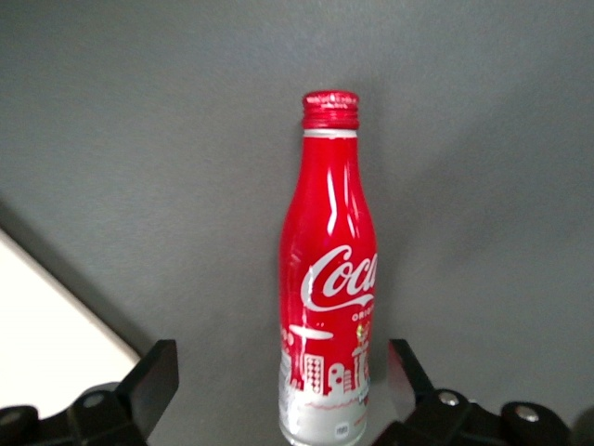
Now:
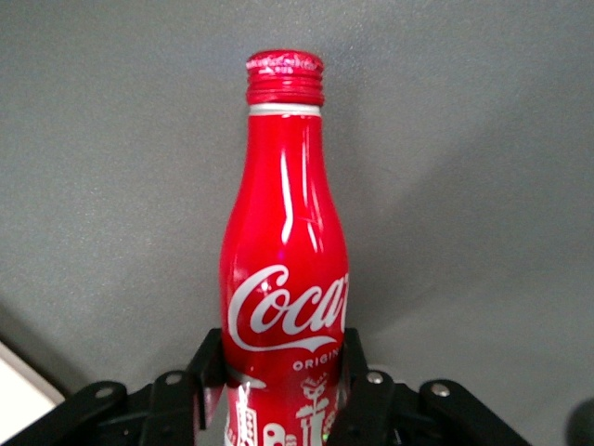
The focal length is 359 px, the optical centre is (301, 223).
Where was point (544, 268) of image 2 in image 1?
[513, 249]
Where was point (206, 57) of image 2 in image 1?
[250, 89]
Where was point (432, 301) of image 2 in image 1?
[425, 276]
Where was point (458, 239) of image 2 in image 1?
[446, 227]
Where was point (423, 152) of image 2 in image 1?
[417, 160]
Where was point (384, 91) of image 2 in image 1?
[387, 113]
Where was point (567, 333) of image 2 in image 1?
[533, 300]
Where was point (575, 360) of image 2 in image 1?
[540, 321]
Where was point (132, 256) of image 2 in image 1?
[190, 244]
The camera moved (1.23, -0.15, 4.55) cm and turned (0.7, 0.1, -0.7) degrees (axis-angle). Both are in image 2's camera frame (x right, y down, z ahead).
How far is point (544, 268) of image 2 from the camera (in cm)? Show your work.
Same point in image 1: (513, 249)
Lens distortion: small
Corrected for the turn = (513, 249) rotated by (-0.7, -0.1, 0.7) degrees = (512, 256)
Shift in x = 512 - 544 = -32 px
Pixels from centre = 512 - 301 = 211 px
Depth = (focal length * move right - pixels from centre * move ahead) / shift = (359 * 1.23 - 211 * 4.55) / (-32) = (441.57 - 960.05) / (-32) = -518.48 / (-32) = 16.2 cm
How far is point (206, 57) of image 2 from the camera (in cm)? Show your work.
Same point in image 1: (250, 89)
Lens distortion: small
Corrected for the turn = (250, 89) rotated by (-0.7, -0.1, 0.7) degrees = (251, 93)
Shift in x = 251 - 206 = 45 px
Pixels from centre = 251 - 301 = -50 px
Depth = (focal length * move right - pixels from centre * move ahead) / shift = (359 * 1.23 - (-50) * 4.55) / 45 = (441.57 - (-227.5)) / 45 = 669.07 / 45 = 14.9 cm
